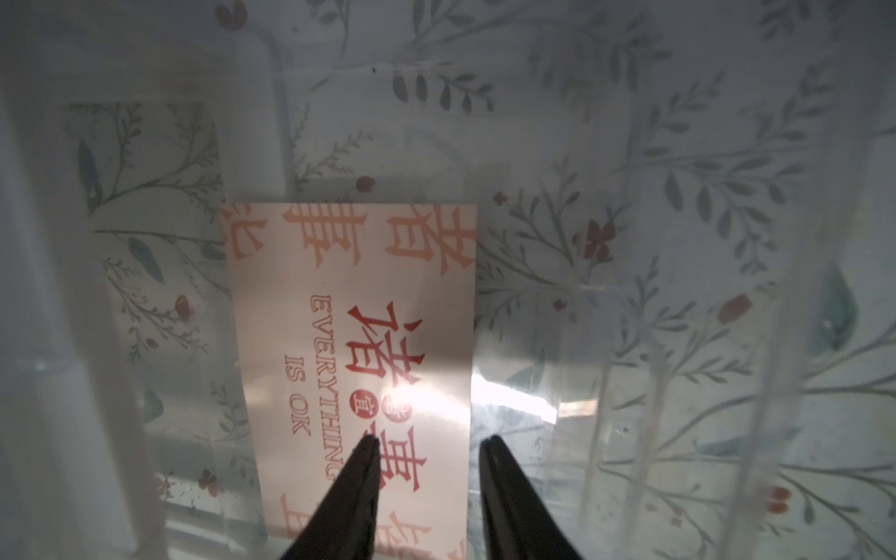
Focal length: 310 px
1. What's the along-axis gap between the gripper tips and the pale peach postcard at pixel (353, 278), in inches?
Close to 1.6 in.
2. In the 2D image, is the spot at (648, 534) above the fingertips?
No.
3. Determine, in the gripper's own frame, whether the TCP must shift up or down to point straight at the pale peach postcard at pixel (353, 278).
Shift up.
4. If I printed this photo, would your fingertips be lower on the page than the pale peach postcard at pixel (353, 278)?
Yes.
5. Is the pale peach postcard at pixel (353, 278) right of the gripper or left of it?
I'd say left.
